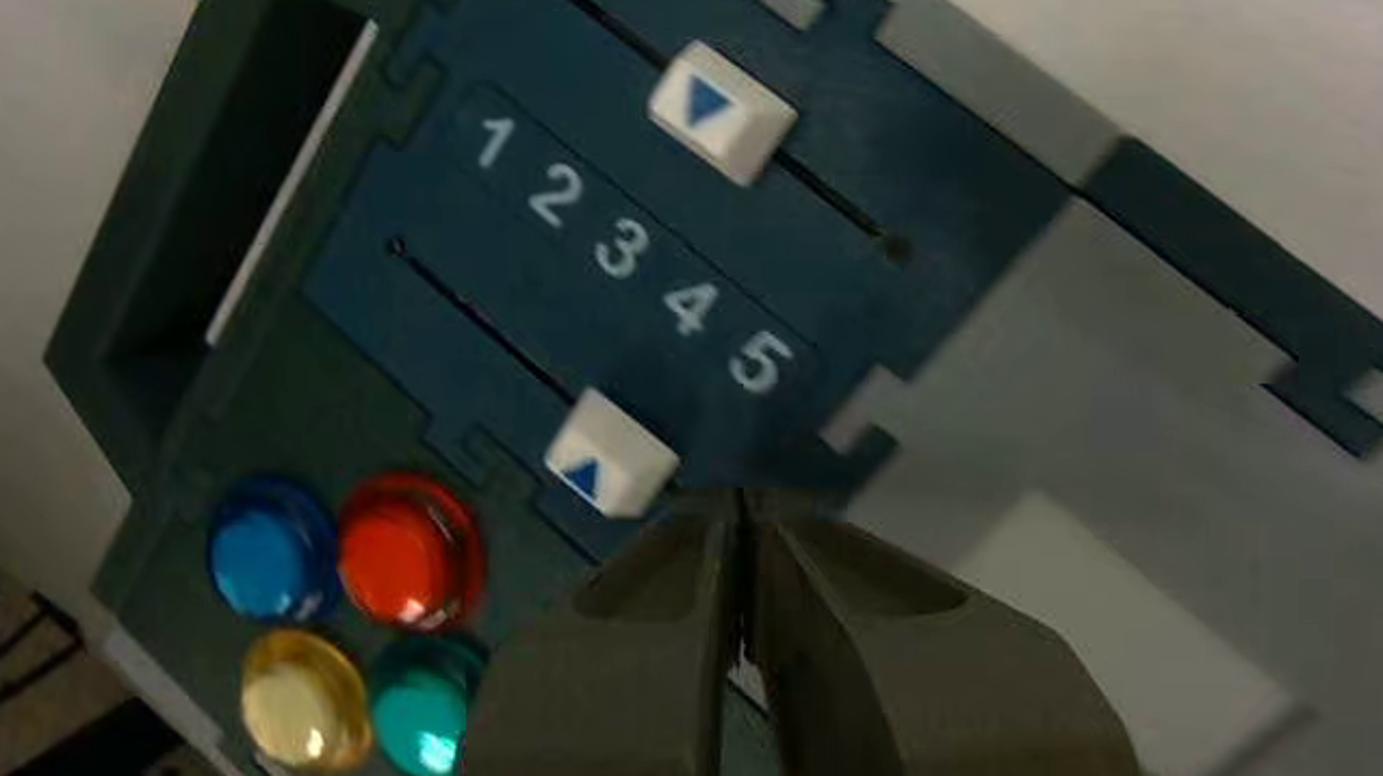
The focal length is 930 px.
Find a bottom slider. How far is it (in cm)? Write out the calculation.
Pixel: (610, 454)
Opposite edges: (561, 423), (656, 496)
Apparent size = √((656 − 561)² + (496 − 423)²) = 120 px
Physical size ≈ 2.0 cm
Distance = focal length × physical size / apparent size = 930 × 2.0 / 120 = 15.5 cm
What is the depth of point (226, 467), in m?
0.192
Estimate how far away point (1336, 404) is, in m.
0.127
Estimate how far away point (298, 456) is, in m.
0.186
